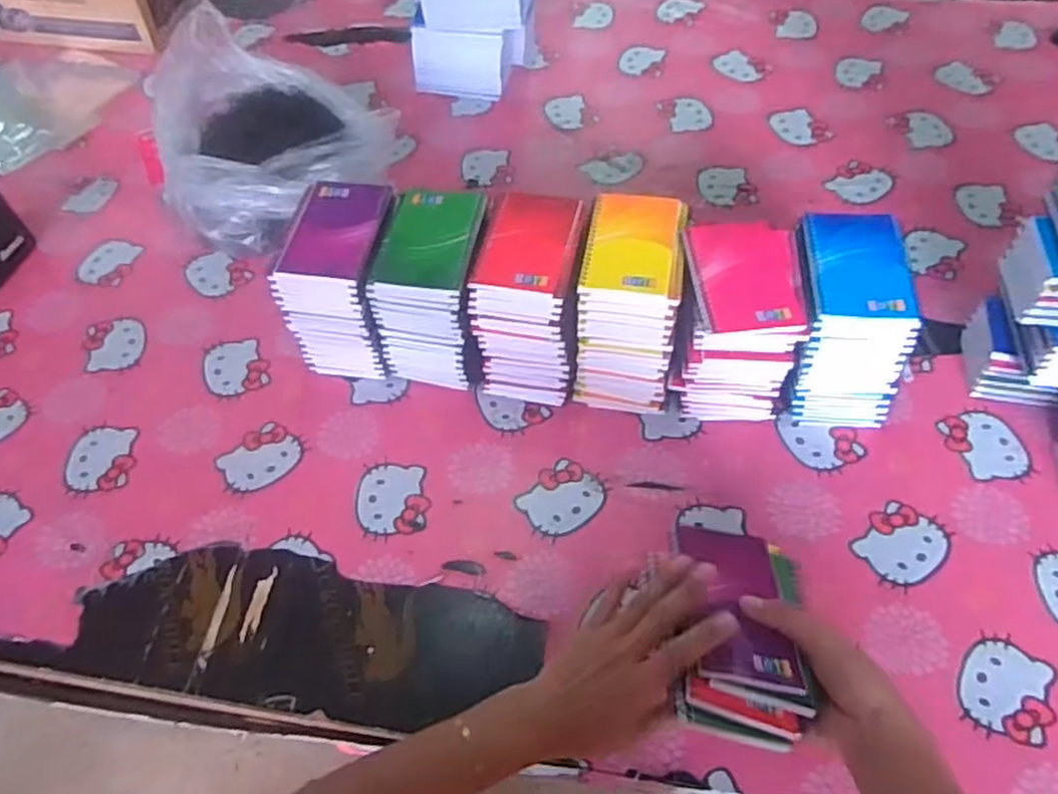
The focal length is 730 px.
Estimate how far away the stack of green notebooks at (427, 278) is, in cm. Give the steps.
Opposite edges: (433, 191), (413, 383)
True span: about 20.1 cm
Span in the image = sqrt((433 - 413)^2 + (383 - 191)^2) = 193 px
Depth = focal length * true span / span in the image = 730 * 20.1 / 193 = 76.0 cm
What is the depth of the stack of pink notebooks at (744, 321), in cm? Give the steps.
Opposite edges: (747, 223), (742, 422)
True span: about 19.7 cm
Span in the image = sqrt((747 - 742)^2 + (422 - 223)^2) = 199 px
Depth = focal length * true span / span in the image = 730 * 19.7 / 199 = 72.3 cm
